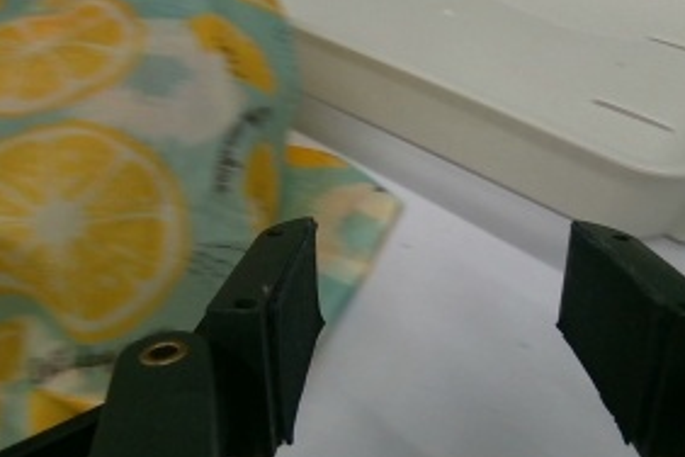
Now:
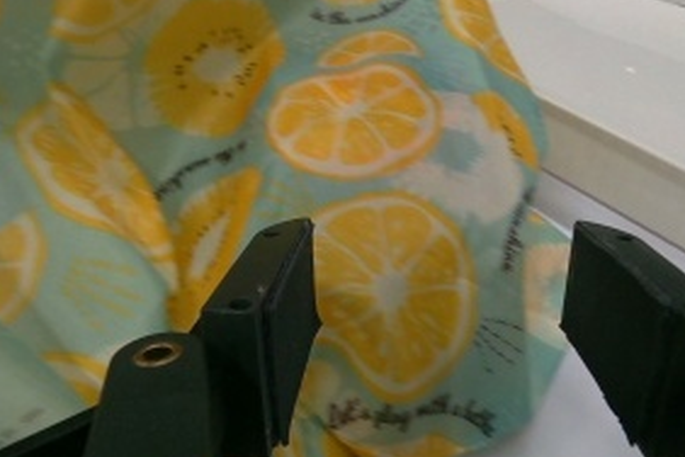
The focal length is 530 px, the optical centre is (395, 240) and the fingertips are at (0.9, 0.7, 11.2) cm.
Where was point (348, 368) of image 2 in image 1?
[43, 314]
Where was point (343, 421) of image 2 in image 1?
[49, 374]
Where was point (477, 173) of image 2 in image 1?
[180, 96]
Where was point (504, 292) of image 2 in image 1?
[222, 215]
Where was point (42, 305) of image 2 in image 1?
out of view
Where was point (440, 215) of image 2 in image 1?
[130, 141]
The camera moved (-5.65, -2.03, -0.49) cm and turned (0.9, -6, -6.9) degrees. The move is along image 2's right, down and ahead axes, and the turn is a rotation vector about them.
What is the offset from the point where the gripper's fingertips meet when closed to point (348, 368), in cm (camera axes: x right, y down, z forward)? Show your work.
Match in image 1: (43, 314)
Lens distortion: small
Without the rotation = (43, 314) rotated by (-0.9, 6, 6.9) degrees = (111, 281)
Shift in x = 111 − 348 = -237 px
Pixels from centre = 111 − 395 = -284 px
Depth = (focal length × move right − pixels from centre × move ahead) / shift = (530 × (-5.65) − (-284) × (-0.49)) / (-237) = (-2994.5 − 139.16) / (-237) = -3133.66 / (-237) = 13.2 cm
Right of the camera = (x − centre x) × depth / focal length = (348 − 395) × 13.2 / 530 = -1.2 cm
Down from the camera = (y − centre y) × depth / focal length = (368 − 240) × 13.2 / 530 = 3.2 cm
Offset = (right, down, depth) − fingertips = (-1.2, 3.2, 13.2) − (0.9, 0.7, 11.2) = (-2.1, 2.5, 2.0) cm
Between the fingers? no
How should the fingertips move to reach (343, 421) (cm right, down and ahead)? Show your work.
Match in image 1: (49, 374)
Lens distortion: small
Without the rotation = (49, 374) rotated by (-0.9, 6, 6.9) degrees = (109, 338)
Shift in x = 109 − 343 = -234 px
Pixels from centre = 109 − 395 = -286 px
Depth = (focal length × move right − pixels from centre × move ahead) / shift = (530 × (-5.65) − (-286) × (-0.49)) / (-234) = (-2994.5 − 140.14) / (-234) = -3134.64 / (-234) = 13.4 cm
Right of the camera = (x − centre x) × depth / focal length = (343 − 395) × 13.4 / 530 = -1.3 cm
Down from the camera = (y − centre y) × depth / focal length = (421 − 240) × 13.4 / 530 = 4.6 cm
Offset = (right, down, depth) − fingertips = (-1.3, 4.6, 13.4) − (0.9, 0.7, 11.2) = (-2.2, 3.9, 2.2) cm
Between the fingers? no
